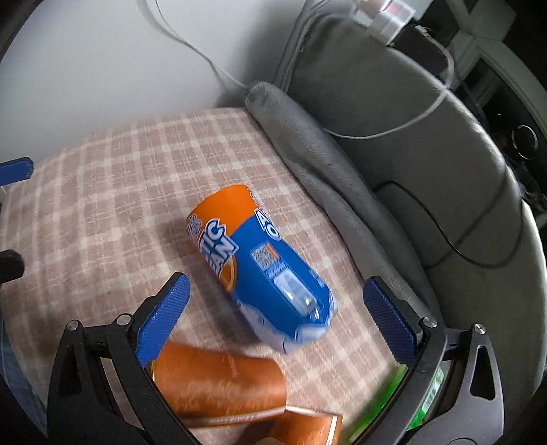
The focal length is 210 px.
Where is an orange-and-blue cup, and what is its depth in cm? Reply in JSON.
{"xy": [285, 302], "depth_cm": 12.3}
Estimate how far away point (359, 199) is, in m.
0.223
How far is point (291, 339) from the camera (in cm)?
12.0
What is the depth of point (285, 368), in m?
0.153
